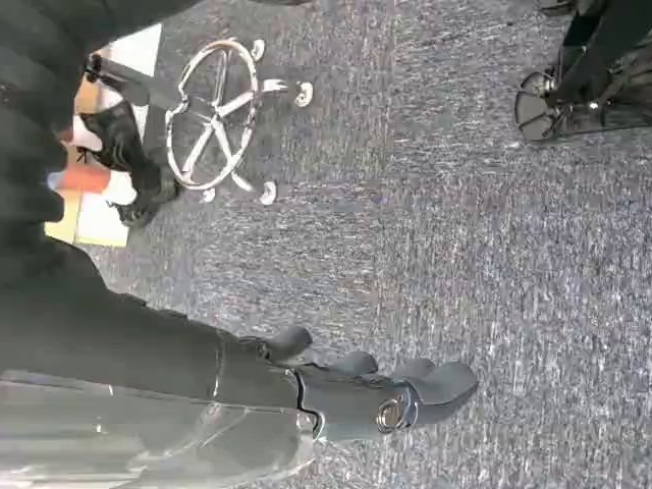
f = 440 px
From the camera's point of view, which is nearer: the surface at (641, 456) or the surface at (474, 359)?
Answer: The surface at (641, 456)
What's the depth to the surface at (591, 118)? Report lengths in meters. Round it.
Answer: Roughly 0.56 m
What's the camera depth reading for the surface at (610, 110)? Report lengths in meters. Round it.
Answer: Roughly 0.55 m
Depth of the surface at (634, 90) from the viewer? Report lengths in meters. Round it.
Answer: Roughly 0.53 m
camera to the surface at (648, 339) distance pls
Report lengths in meters. Round it.
Answer: Roughly 0.51 m
Tell me the distance from the viewpoint to the surface at (578, 103). Report lengths in meters. Round it.
Answer: Roughly 0.54 m
